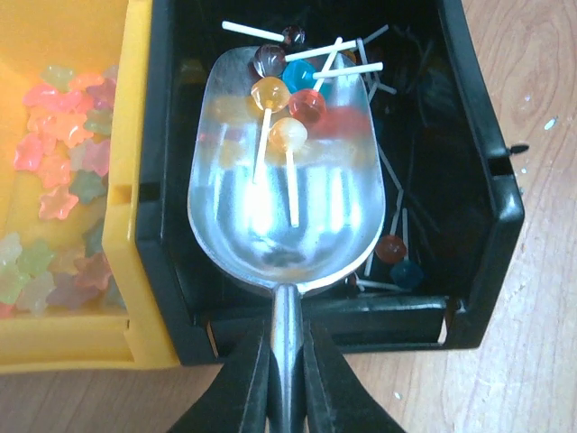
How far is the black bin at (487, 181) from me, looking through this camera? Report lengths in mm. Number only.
108

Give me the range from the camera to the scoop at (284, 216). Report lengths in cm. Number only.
11.0

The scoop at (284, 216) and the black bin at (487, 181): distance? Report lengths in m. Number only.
0.064

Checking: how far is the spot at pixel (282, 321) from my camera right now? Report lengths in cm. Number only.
8.0

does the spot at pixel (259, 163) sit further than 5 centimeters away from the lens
yes

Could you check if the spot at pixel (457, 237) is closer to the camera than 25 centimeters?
yes

